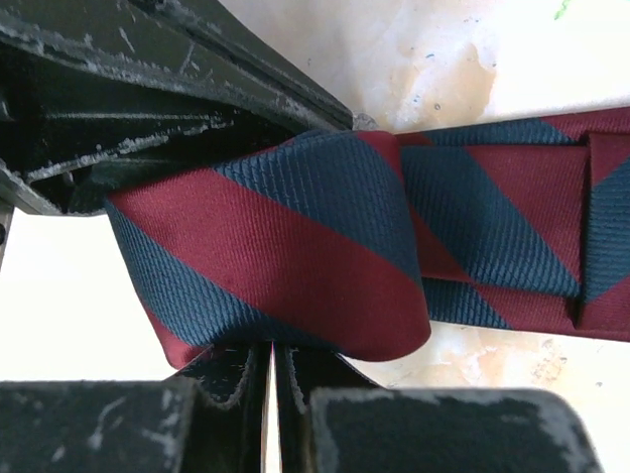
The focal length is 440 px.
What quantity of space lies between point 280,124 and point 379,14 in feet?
0.149

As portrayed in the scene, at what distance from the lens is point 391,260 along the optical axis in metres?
0.091

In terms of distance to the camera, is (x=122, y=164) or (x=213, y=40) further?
(x=122, y=164)

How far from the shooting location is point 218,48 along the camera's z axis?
9.1cm

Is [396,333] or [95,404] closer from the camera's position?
[95,404]

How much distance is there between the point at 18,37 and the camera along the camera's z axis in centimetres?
6.0

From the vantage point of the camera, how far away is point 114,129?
0.095m

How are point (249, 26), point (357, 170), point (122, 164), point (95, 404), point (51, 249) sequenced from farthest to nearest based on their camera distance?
point (51, 249)
point (249, 26)
point (122, 164)
point (357, 170)
point (95, 404)

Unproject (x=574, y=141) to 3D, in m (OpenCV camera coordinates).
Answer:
(0.062, -0.023, 0.108)

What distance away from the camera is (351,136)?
89 mm

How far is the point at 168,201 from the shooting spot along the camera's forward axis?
90 millimetres

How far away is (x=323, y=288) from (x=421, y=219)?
3.9 cm

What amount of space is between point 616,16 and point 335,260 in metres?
0.086

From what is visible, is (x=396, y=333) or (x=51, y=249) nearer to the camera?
(x=396, y=333)

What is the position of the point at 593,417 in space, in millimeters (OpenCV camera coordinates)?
(78, 51, 127)

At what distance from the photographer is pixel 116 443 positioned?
0.029m

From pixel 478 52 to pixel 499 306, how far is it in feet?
0.217

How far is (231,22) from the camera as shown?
0.305 feet

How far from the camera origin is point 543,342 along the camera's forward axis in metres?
0.126

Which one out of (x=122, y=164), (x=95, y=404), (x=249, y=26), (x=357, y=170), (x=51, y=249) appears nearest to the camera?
(x=95, y=404)

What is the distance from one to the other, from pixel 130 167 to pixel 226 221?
0.133 ft

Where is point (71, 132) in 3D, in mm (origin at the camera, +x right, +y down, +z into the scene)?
(-55, -23, 94)

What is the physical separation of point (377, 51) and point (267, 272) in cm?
7.3
